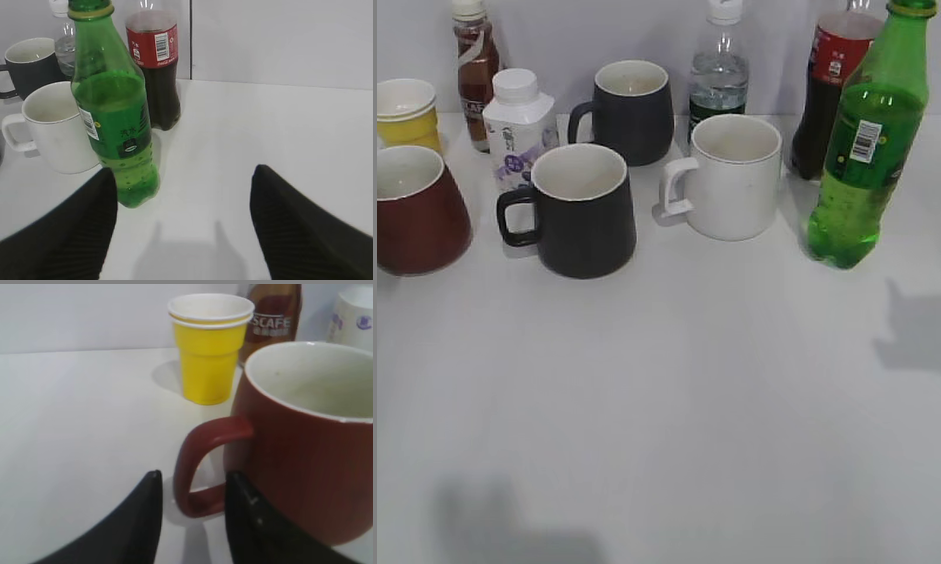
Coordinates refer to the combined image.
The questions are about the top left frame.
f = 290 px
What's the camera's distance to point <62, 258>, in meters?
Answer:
0.073 meters
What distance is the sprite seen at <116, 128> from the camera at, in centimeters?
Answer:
22.3 centimeters
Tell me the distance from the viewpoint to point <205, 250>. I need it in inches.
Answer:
11.5 inches
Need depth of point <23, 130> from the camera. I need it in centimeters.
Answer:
38.4 centimeters
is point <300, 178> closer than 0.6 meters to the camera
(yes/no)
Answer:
Yes
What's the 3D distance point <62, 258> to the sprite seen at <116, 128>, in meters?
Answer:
0.155 meters
